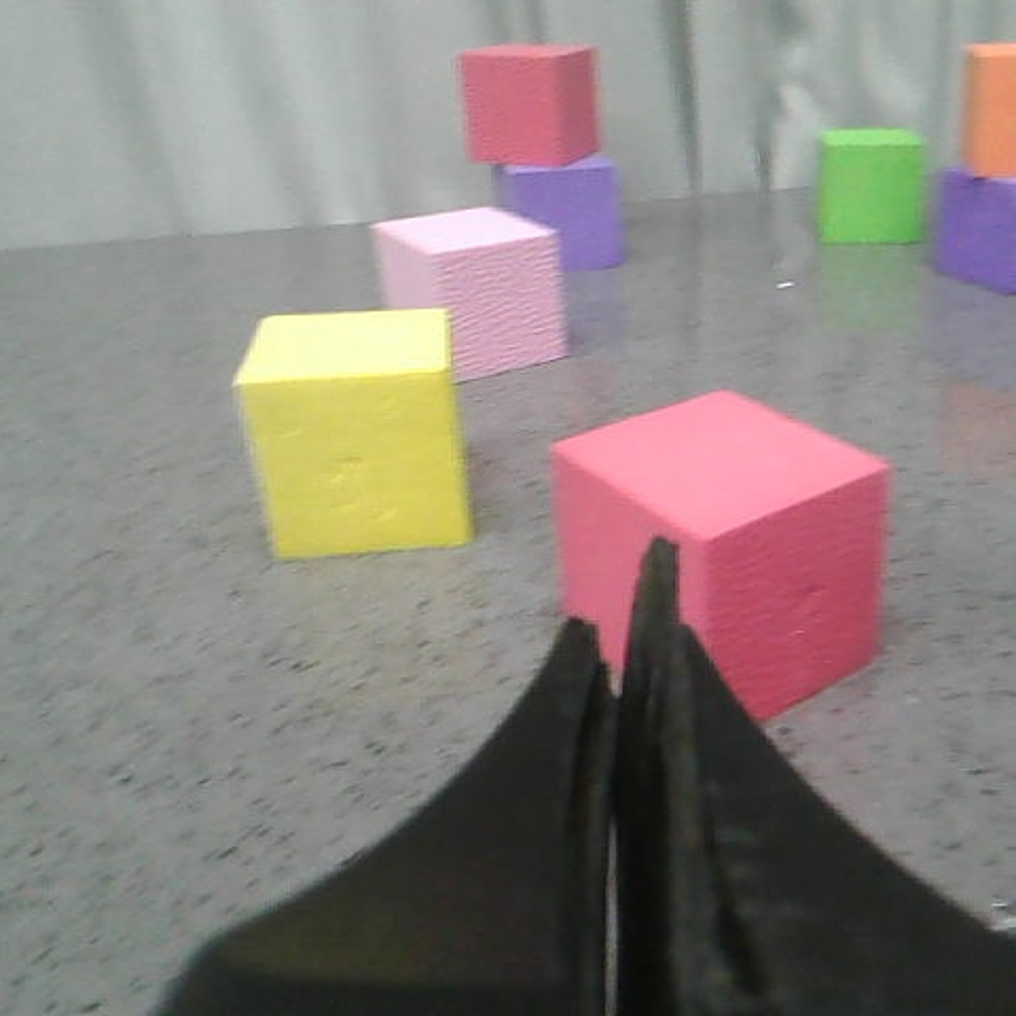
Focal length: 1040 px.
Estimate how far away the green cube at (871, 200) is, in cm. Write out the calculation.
Real size: about 6.9 cm
Opposite edges: (871, 130), (871, 242)
Size in the image = 242 - 130 = 112 px
Distance = focal length * real size / size in the image = 1040 * 6.9 / 112 = 64.1 cm
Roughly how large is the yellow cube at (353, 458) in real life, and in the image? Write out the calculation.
Real size: about 8.0 cm
Opposite edges: (339, 314), (363, 552)
Size in the image = sqrt((363 - 339)^2 + (552 - 314)^2) = 239 px
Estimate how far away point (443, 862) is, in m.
0.070
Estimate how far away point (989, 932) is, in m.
0.065
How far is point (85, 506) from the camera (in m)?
0.362
